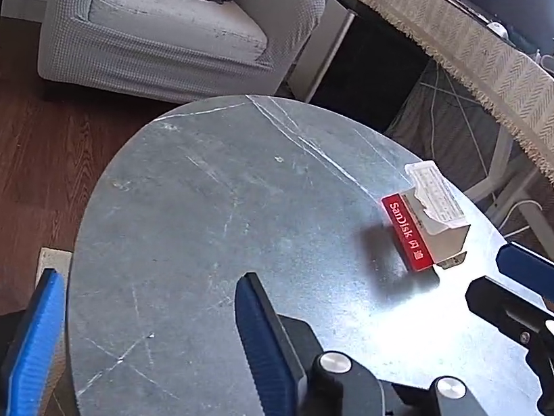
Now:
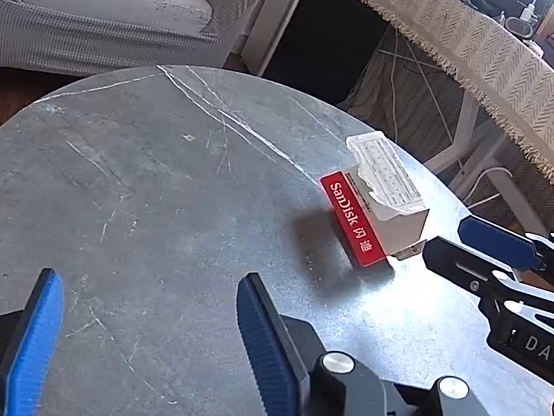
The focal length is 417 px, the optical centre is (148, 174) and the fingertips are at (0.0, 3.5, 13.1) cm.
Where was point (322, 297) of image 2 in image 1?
[384, 295]
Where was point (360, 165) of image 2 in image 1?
[416, 188]
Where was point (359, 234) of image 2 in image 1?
[413, 245]
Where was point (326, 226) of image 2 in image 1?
[387, 237]
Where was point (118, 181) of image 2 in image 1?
[230, 191]
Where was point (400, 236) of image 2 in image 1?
[445, 248]
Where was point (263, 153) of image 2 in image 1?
[336, 175]
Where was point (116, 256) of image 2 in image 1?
[236, 250]
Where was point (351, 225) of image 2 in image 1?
[406, 237]
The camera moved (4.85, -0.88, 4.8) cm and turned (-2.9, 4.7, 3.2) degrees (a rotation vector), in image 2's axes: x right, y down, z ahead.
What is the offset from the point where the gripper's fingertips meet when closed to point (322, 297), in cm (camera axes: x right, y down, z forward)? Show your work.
In image 1: (384, 295)
Lens distortion: too large to triangulate
Estimated depth ≈ 20.9 cm
Right of the camera ≈ 9.6 cm
Down from the camera ≈ 6.8 cm
Offset = (right, down, depth) - fingertips = (9.6, 6.8, 20.9) - (0.0, 3.5, 13.1) = (9.6, 3.3, 7.8) cm
Would closing now pinch that exact spot? no
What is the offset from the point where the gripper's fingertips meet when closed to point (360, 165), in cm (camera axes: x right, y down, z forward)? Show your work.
In image 1: (416, 188)
Lens distortion: too large to triangulate
Estimated depth ≈ 24.2 cm
Right of the camera ≈ 13.6 cm
Down from the camera ≈ -0.6 cm
Offset = (right, down, depth) - fingertips = (13.6, -0.6, 24.2) - (0.0, 3.5, 13.1) = (13.6, -4.1, 11.1) cm
Would closing now pinch that exact spot? no
